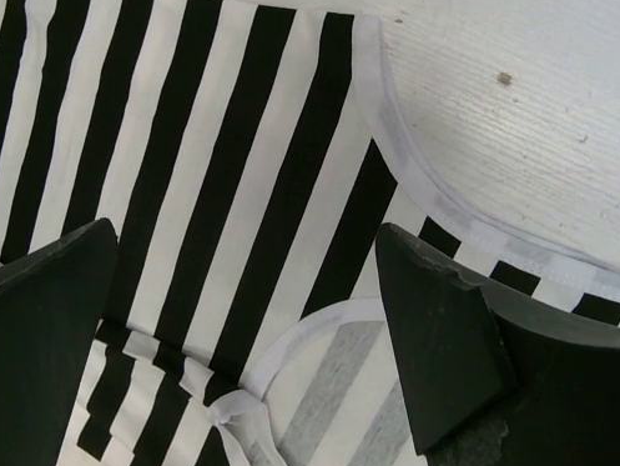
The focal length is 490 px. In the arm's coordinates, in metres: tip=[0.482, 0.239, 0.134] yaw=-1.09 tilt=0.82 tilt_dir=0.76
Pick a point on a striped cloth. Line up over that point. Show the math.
Striped cloth: pixel (55, 88)
Where the gripper would land: (313, 191)
Gap right in the picture ≈ -0.157 m
Gap up in the picture ≈ 0.055 m
Picture right, in the arm's axes = (cos(yaw), sin(yaw)) = (cos(-1.09), sin(-1.09)) = (0.462, -0.887)
Picture up, in the arm's axes = (-sin(yaw), cos(yaw)) = (0.887, 0.462)
Move = gap right × picture right + gap up × picture up = -0.157 × (0.462, -0.887) + 0.055 × (0.887, 0.462) = (-0.024, 0.165) m
Target = tip + move = (0.482, 0.239) + (-0.024, 0.165) = (0.458, 0.404) m
Distance to move = √((-0.024)² + 0.165²) = 0.167 m
Lined up before moving (within 0.02 m)? 0.167 ≥ 0.02, so no
